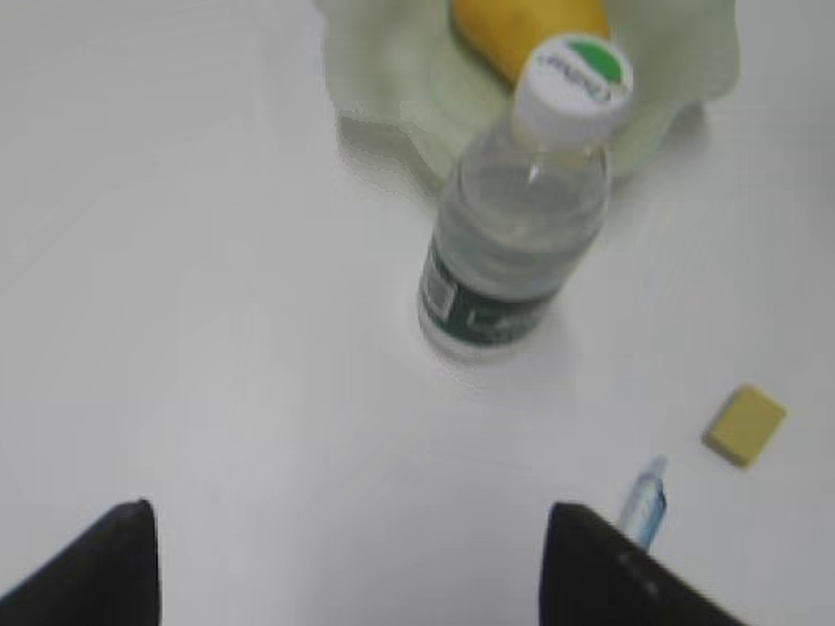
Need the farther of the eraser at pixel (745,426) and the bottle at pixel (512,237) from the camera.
It's the eraser.
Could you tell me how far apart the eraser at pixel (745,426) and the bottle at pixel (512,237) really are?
Straight line: 16.1 centimeters.
